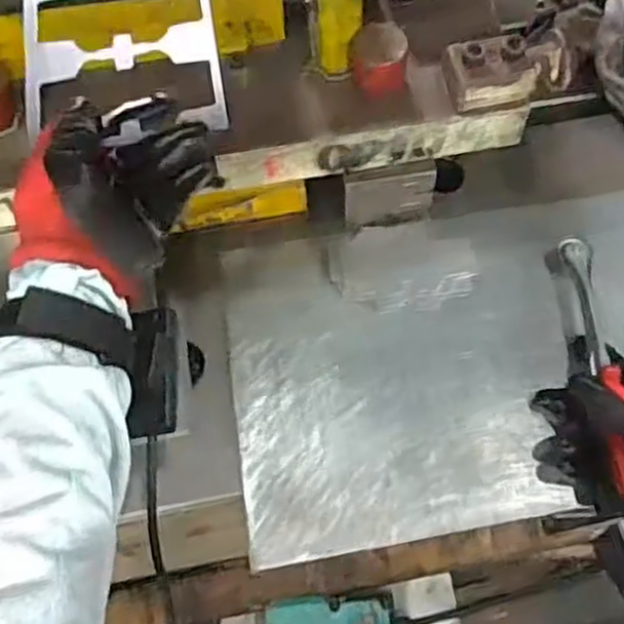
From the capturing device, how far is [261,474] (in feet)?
1.977

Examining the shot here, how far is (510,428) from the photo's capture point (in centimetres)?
60.6

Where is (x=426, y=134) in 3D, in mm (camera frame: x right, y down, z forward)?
(90, -139, 580)

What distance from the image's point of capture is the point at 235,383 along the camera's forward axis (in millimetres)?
630

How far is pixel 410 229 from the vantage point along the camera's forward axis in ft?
2.219

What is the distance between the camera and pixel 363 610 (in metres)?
1.270

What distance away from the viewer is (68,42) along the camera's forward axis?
0.499m

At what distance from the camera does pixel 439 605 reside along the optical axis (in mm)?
1357

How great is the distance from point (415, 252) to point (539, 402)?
162mm

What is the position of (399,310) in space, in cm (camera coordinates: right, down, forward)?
(7.5, -0.4, 64.1)

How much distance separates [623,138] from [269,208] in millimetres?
341

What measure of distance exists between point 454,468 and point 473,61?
1.012 feet

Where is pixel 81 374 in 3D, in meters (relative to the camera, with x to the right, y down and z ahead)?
(-0.107, 0.027, 0.378)

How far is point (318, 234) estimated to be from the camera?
68.4cm

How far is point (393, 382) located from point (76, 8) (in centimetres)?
36.1

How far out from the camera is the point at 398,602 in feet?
4.435

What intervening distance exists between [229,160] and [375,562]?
879mm

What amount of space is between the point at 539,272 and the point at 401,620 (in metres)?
0.885
